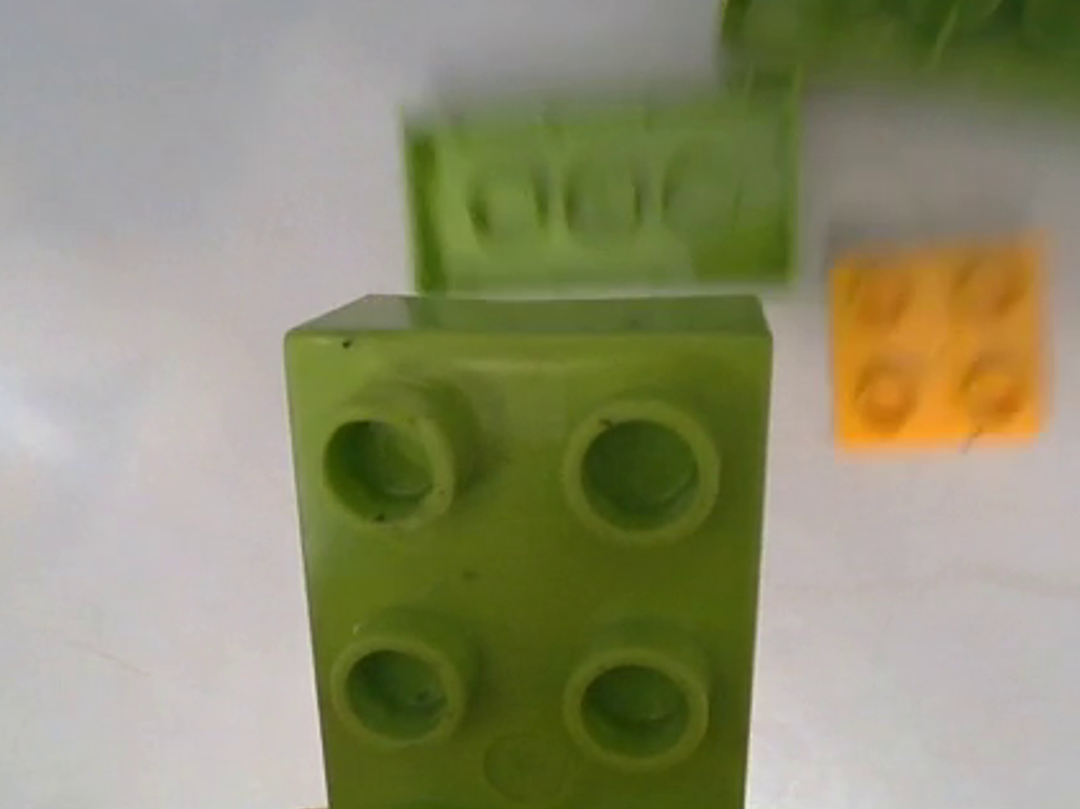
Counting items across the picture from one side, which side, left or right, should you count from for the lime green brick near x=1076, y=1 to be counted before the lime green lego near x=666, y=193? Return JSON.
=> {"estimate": "right"}
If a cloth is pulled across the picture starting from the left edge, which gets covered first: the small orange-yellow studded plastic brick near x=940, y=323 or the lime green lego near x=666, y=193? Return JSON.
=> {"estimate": "the lime green lego"}
